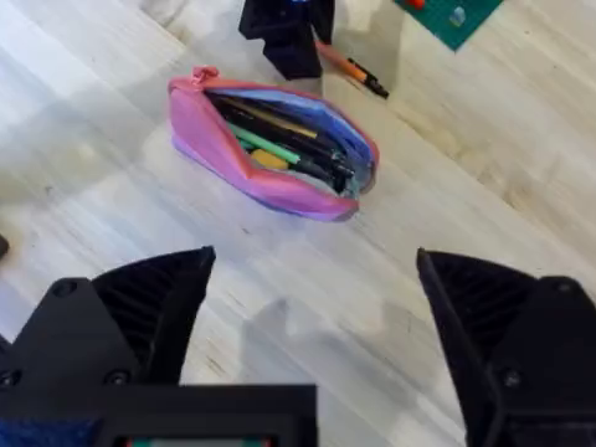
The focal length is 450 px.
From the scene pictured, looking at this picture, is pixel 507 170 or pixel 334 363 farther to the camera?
pixel 507 170

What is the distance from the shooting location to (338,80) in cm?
52.6

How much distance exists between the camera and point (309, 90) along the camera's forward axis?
1.715ft

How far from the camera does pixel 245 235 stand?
0.494 metres

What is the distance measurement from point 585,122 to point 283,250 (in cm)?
38.6

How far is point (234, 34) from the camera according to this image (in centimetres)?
53.1

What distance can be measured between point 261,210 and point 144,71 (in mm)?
210

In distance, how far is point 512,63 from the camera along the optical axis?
53.5 cm

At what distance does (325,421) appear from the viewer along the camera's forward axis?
466 millimetres

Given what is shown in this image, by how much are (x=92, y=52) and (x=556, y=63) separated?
547 millimetres

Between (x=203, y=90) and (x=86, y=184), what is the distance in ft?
0.587

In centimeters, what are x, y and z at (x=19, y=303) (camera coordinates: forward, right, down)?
(47.7, -28.7, 8.3)

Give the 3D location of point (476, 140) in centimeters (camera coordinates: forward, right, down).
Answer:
(51.8, 20.6, -9.6)

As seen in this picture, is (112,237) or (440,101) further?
(440,101)

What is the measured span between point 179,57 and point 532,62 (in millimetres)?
418

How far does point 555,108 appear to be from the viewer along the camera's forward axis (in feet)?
1.729

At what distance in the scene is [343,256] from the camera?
1.619 feet

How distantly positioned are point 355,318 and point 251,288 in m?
0.115

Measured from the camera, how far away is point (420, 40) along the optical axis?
53.7 cm

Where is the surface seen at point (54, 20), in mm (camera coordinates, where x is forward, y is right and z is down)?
(527, -281, -234)

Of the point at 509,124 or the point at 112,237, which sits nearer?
the point at 112,237
